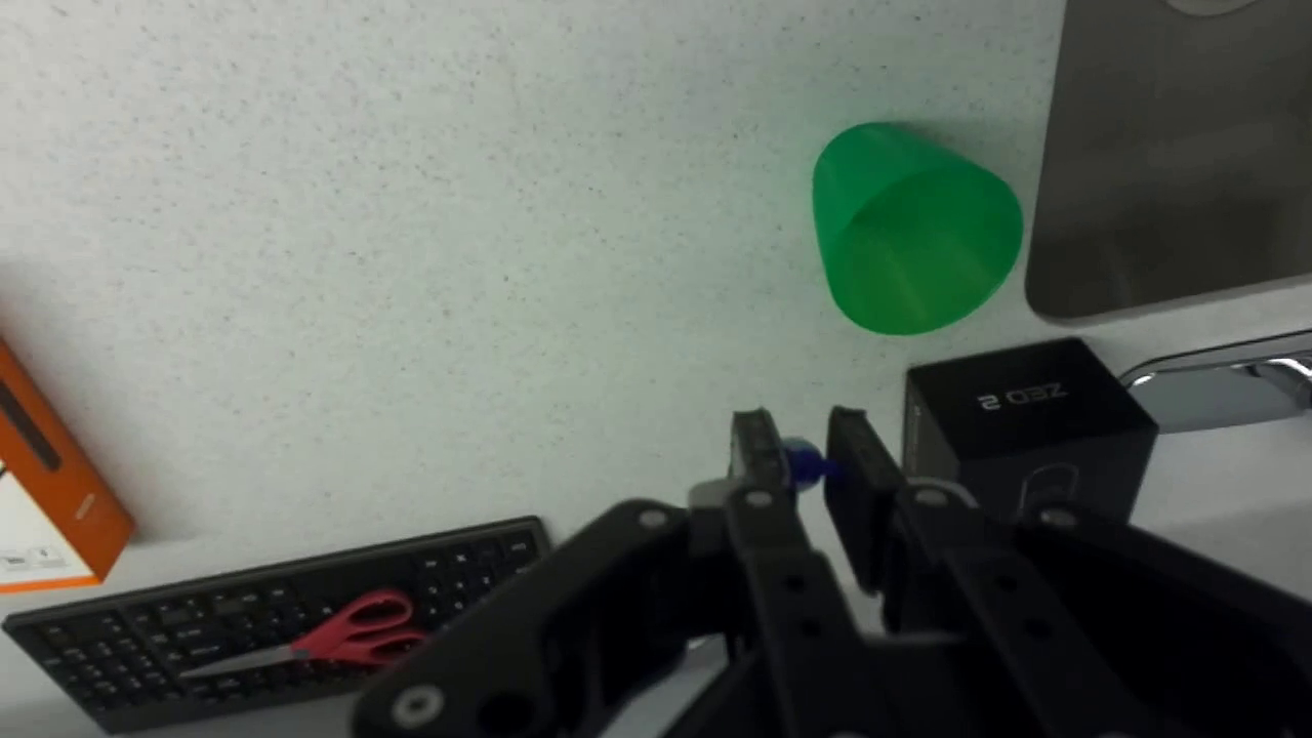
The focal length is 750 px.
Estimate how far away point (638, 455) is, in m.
0.471
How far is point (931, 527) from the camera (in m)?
0.118
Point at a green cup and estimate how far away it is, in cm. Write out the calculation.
Pixel: (917, 213)
Opposite edges: (813, 197), (1003, 282)
Size in the image = √((1003 - 813)² + (282 - 197)²) = 208 px
Actual size ≈ 8.7 cm
Distance = focal length · actual size / size in the image = 750 · 8.7 / 208 = 31.4 cm
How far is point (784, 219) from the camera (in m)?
0.376
